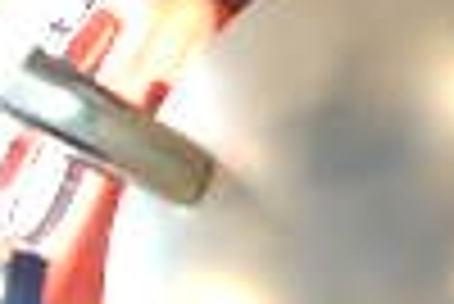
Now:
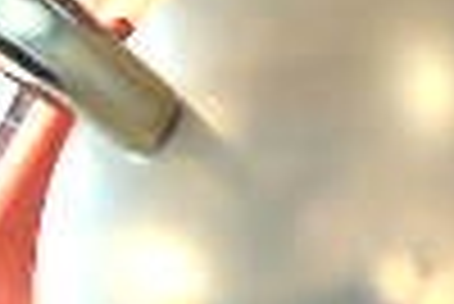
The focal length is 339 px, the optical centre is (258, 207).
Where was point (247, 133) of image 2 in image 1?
[284, 175]
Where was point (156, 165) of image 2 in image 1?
[200, 214]
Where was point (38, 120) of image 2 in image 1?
[96, 181]
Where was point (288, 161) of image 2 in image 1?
[319, 196]
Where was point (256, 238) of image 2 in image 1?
[298, 268]
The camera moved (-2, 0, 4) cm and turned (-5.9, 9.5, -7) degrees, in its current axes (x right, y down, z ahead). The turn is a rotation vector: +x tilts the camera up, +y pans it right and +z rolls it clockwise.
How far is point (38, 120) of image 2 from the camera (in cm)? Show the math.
In image 1: (96, 181)
Lens distortion: too large to triangulate
Depth ≈ 87.3 cm
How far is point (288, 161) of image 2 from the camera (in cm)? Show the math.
In image 1: (319, 196)
Lens distortion: small
With the camera's turn undone = (319, 196) rotated by (5.9, -9.5, 7) degrees = (265, 165)
Parallax in x = 265 - 288 = -23 px
Pixels from centre = 265 - 258 = 7 px
Depth = (focal length · move right - pixels from centre · move ahead) / parallax = (339 · (-2) - 7 · 4) / (-23) = (-678 - 28) / (-23) = -706 / (-23) = 30.7 cm
